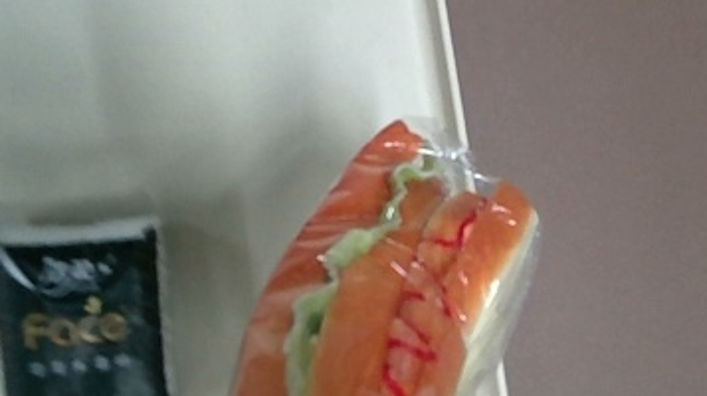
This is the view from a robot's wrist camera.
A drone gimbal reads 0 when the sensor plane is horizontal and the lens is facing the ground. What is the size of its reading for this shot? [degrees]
9°
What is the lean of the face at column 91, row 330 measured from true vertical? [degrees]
88°
